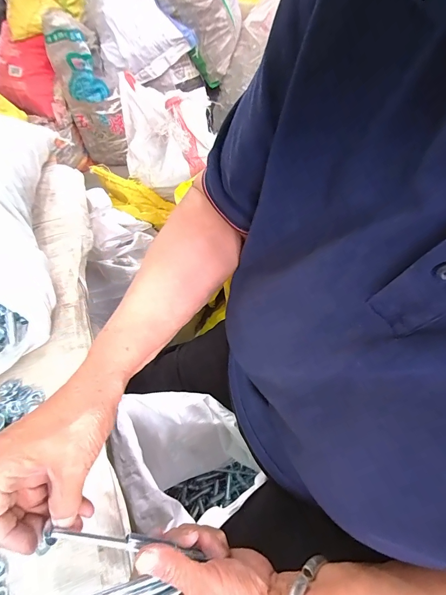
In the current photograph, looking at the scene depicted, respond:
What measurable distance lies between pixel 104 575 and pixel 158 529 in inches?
5.65

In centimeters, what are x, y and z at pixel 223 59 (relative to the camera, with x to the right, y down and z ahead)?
(-0.1, -103.0, 145.5)

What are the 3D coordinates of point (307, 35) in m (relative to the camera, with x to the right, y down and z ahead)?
(0.048, -0.147, 0.189)

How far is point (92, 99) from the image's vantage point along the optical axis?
1.323 m

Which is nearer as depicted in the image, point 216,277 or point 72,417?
point 72,417

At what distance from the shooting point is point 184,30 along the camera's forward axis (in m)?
1.306

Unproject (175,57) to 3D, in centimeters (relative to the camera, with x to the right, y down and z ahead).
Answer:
(-19.5, -98.9, 138.7)

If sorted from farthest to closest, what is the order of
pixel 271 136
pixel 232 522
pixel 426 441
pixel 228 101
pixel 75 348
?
pixel 228 101
pixel 75 348
pixel 232 522
pixel 271 136
pixel 426 441

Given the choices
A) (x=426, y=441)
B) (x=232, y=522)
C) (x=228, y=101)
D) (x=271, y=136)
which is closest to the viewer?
(x=426, y=441)

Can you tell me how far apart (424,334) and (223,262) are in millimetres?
199

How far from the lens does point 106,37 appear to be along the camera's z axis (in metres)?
1.343

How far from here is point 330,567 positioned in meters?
0.278

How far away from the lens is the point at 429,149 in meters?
0.163

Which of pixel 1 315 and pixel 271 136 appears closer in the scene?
pixel 271 136

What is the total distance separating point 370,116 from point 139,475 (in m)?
0.472

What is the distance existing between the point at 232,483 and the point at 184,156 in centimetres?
76.5

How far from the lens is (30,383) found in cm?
39.8

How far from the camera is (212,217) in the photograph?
1.085 feet

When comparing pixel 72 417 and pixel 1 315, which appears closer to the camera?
pixel 72 417

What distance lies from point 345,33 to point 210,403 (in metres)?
0.488

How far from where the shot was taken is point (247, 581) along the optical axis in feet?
0.842

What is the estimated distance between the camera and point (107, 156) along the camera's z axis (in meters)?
1.537

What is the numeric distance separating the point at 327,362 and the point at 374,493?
9.5 cm
